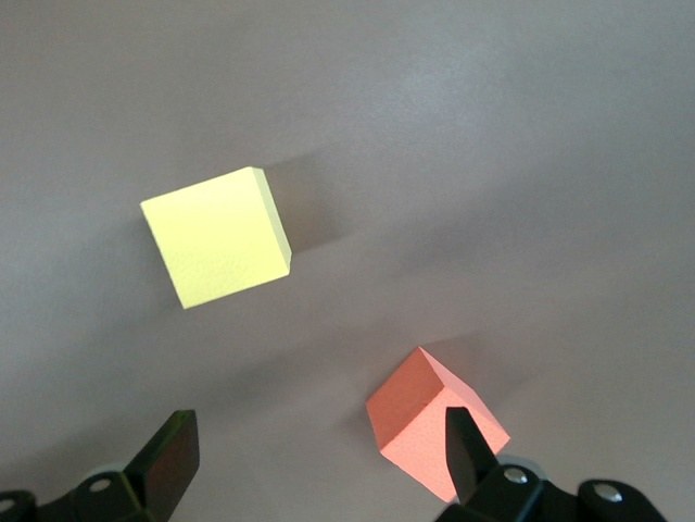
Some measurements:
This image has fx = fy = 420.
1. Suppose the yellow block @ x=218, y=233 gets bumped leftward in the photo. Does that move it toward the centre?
No.
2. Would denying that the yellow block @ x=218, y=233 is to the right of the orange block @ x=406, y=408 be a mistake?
No.
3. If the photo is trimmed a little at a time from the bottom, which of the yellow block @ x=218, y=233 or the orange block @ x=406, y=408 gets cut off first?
The orange block.
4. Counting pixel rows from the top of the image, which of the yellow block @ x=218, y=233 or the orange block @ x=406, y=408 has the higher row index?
The orange block.
